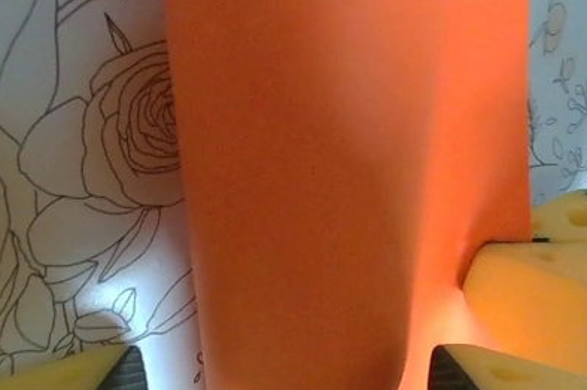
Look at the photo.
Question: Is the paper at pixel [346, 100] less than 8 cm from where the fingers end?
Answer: yes

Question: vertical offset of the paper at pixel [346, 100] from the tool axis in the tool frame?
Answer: up: 4.3 cm

